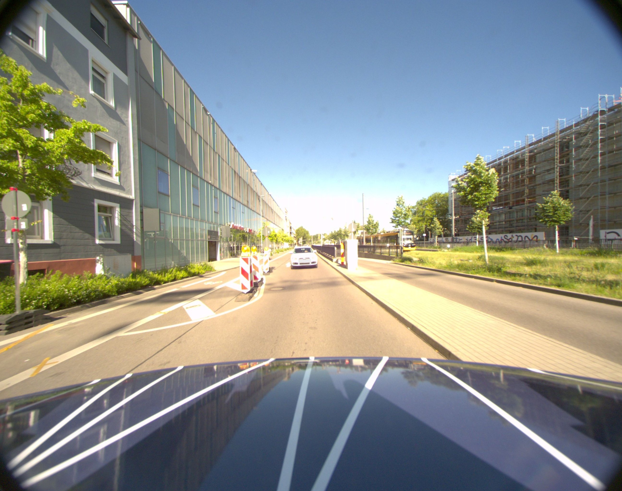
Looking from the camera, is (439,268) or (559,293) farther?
(439,268)

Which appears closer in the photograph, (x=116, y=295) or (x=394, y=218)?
(x=116, y=295)

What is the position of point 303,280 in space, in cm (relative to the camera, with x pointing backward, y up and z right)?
(-1067, -160, -44)

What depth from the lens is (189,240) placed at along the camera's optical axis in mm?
20773

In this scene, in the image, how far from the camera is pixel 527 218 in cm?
4528

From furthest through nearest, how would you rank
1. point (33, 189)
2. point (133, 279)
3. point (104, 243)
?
point (104, 243) > point (133, 279) > point (33, 189)

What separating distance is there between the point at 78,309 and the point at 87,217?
729 cm

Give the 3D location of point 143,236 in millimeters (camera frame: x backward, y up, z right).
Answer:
(-14906, 752, -11547)

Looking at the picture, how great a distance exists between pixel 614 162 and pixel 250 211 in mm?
56088

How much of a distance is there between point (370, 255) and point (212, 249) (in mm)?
20358

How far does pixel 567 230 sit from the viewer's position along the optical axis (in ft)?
132

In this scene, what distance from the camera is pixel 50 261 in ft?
30.7

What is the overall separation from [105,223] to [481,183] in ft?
67.6

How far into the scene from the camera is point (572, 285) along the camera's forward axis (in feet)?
22.6

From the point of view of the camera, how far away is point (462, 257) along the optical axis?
19.6 meters

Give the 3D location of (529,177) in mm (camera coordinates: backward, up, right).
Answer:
(-43497, 14105, 43297)

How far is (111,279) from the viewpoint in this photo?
26.9 ft

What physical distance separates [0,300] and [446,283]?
13.0 m

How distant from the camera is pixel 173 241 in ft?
60.1

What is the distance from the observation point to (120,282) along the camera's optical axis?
7937 mm

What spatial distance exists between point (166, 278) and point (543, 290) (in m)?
14.5

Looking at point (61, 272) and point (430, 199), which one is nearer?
point (61, 272)

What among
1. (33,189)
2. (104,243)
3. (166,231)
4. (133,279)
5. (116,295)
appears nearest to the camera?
(33,189)
